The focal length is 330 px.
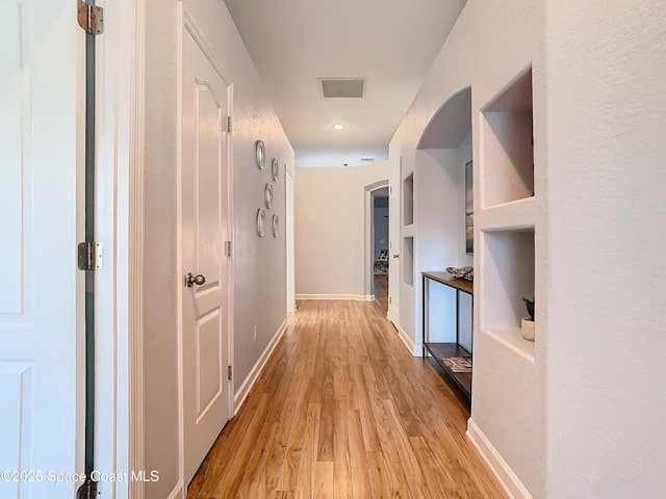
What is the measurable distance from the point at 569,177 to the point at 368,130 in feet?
13.3

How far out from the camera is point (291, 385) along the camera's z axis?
8.59ft

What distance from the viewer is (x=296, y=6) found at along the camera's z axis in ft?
7.56

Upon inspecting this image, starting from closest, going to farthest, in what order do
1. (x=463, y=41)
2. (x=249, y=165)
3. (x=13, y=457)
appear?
1. (x=13, y=457)
2. (x=463, y=41)
3. (x=249, y=165)

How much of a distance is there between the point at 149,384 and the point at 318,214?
563 cm

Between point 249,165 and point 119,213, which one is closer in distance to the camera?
point 119,213

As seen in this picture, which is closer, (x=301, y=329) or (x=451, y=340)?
(x=451, y=340)

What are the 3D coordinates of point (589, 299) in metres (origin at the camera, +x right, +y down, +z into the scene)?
(0.89, 0.17, 1.15)

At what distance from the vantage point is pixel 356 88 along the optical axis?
11.8 feet

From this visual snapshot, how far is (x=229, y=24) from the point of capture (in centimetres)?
212

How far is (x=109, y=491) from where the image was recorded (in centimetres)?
107

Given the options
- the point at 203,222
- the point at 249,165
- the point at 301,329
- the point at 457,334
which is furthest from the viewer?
the point at 301,329

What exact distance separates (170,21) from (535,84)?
4.85 ft

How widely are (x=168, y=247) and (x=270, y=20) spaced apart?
6.58 ft

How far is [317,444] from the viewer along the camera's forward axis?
5.99 feet

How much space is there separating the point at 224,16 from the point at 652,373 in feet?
8.71

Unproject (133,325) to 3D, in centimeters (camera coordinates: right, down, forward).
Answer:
(-66, 25, 110)

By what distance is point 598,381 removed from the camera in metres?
1.14

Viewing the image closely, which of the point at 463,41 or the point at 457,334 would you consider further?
the point at 457,334

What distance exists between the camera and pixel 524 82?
1499 millimetres

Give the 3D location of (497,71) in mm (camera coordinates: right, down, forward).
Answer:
(805, -871, 1632)

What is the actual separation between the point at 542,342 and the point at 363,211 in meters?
5.49

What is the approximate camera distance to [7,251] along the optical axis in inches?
41.4
